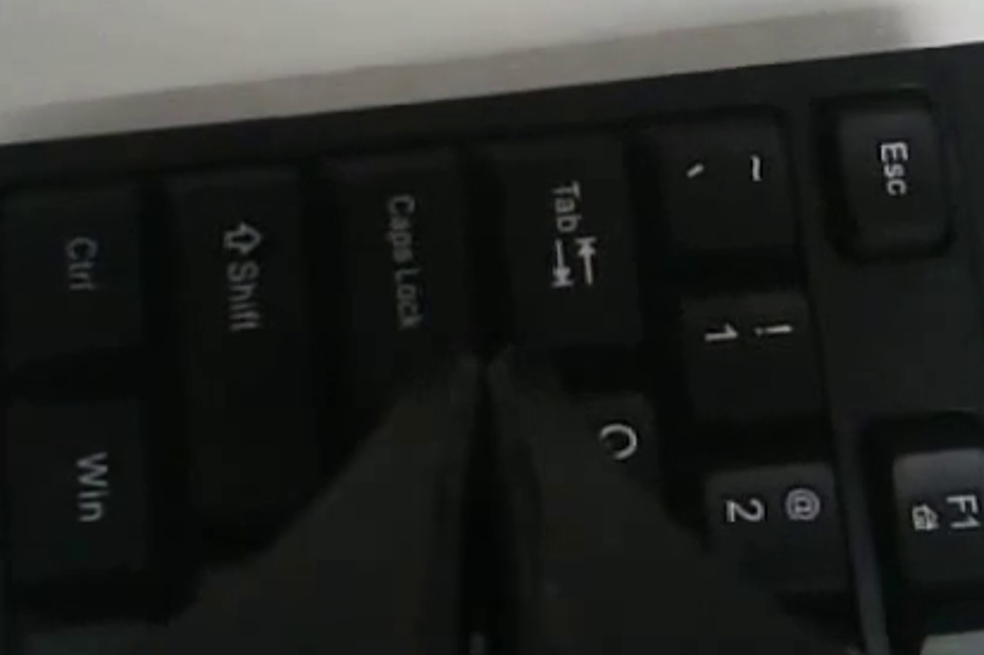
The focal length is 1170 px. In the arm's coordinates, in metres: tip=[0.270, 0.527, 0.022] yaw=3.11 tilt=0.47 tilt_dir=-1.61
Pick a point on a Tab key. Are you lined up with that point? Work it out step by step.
Tab key: pixel (565, 244)
Where the gripper would land: (474, 460)
Offset right in the image ≈ 0.009 m
Offset up in the image ≈ 0.026 m
Image right, in the arm's axes = (cos(yaw), sin(yaw)) = (cos(3.11), sin(3.11)) = (-1.000, 0.032)
Image up, in the arm's axes = (-sin(yaw), cos(yaw)) = (-0.032, -1.000)
Move = offset right · image right + offset up · image up = 0.009 · (-1.000, 0.032) + 0.026 · (-0.032, -1.000) = (-0.010, -0.026) m
Goal = tip + move = (0.270, 0.527) + (-0.010, -0.026) = (0.260, 0.501) m
Distance to move = √((-0.010)² + (-0.026)²) = 0.028 m
Lined up (within 0.02 m)? 0.028 ≥ 0.02, so no
